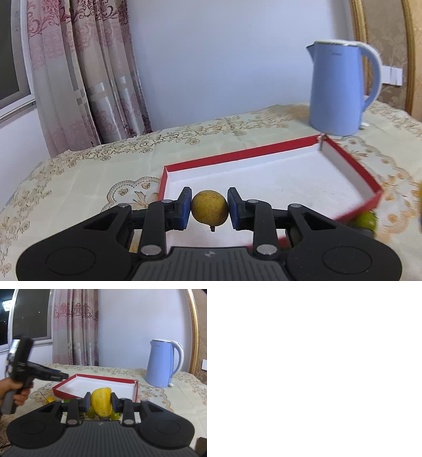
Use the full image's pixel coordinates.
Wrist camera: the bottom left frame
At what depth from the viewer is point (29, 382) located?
178mm

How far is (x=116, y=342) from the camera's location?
127.4cm

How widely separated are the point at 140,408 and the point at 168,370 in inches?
16.68

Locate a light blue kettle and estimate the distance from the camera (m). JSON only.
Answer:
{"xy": [160, 364], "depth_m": 0.398}

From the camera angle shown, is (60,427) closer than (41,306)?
Yes

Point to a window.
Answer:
(31, 315)

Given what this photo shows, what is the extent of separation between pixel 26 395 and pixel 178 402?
502mm

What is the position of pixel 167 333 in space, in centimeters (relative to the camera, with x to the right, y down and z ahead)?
(71.0, -39.8, 78.6)

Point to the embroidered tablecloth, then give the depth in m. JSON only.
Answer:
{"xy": [174, 398], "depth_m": 0.301}

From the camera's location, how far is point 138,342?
107.0 cm

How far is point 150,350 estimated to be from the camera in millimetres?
999

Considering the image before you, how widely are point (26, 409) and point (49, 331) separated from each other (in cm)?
108.6

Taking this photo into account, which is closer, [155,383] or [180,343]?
[155,383]

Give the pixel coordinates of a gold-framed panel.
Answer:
(194, 334)

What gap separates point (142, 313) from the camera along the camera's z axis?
92.2 centimetres

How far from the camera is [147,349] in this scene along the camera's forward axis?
1012 mm

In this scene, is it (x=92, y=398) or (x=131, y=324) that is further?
(x=131, y=324)

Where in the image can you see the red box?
(62, 391)

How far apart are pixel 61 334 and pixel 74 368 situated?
521 mm

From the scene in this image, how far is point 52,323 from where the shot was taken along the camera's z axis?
1021mm

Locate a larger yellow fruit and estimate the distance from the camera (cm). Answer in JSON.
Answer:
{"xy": [101, 401], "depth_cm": 12.8}

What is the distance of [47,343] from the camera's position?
3.474 feet

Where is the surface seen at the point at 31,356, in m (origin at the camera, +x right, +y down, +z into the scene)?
(-0.816, -0.174, 0.933)
